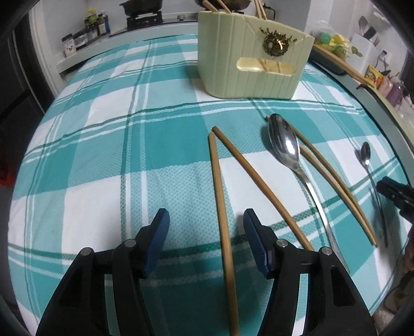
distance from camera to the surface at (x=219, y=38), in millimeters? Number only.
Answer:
136
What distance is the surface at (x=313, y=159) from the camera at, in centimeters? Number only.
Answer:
15.7
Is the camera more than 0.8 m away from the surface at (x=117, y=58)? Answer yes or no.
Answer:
no
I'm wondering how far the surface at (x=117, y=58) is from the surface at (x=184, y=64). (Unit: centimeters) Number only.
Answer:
26.2
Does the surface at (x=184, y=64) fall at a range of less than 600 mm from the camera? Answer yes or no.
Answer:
yes
